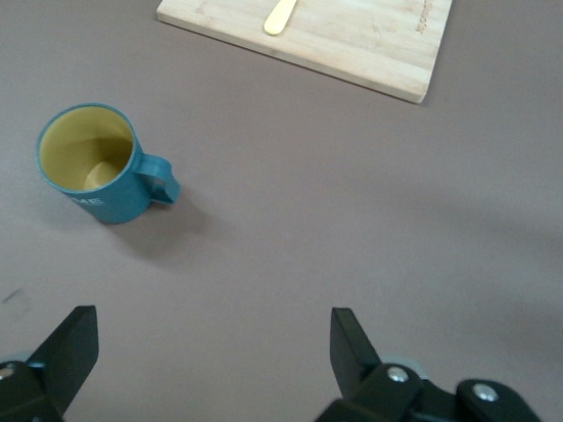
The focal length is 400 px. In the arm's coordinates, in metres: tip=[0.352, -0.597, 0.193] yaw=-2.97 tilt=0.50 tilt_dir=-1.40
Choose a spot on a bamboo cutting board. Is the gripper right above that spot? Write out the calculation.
Bamboo cutting board: pixel (366, 26)
Where the gripper would land: (230, 342)
Gap right in the image ~ 0.165 m
Gap up in the image ~ 0.342 m
Image right, in the arm's axes = (cos(yaw), sin(yaw)) = (cos(-2.97), sin(-2.97)) = (-0.985, -0.171)
Image up, in the arm's axes = (-sin(yaw), cos(yaw)) = (0.171, -0.985)
Move = gap right * image right + gap up * image up = 0.165 * (-0.985, -0.171) + 0.342 * (0.171, -0.985) = (-0.104, -0.365) m
Target = tip + move = (0.352, -0.597) + (-0.104, -0.365) = (0.248, -0.962) m
Length of the move = sqrt((-0.104)**2 + (-0.365)**2) = 0.380 m
Lined up (within 0.02 m)? 0.380 >= 0.02, so no
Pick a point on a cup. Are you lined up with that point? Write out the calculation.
Cup: pixel (91, 158)
Where the gripper would land: (230, 342)
Gap right in the image ~ -0.133 m
Gap up in the image ~ 0.169 m
Image right, in the arm's axes = (cos(yaw), sin(yaw)) = (cos(-2.97), sin(-2.97)) = (-0.985, -0.171)
Image up, in the arm's axes = (-sin(yaw), cos(yaw)) = (0.171, -0.985)
Move = gap right * image right + gap up * image up = -0.133 * (-0.985, -0.171) + 0.169 * (0.171, -0.985) = (0.160, -0.144) m
Target = tip + move = (0.352, -0.597) + (0.160, -0.144) = (0.512, -0.741) m
Length of the move = sqrt(0.160**2 + (-0.144)**2) = 0.215 m
Lined up (within 0.02 m)? 0.215 >= 0.02, so no
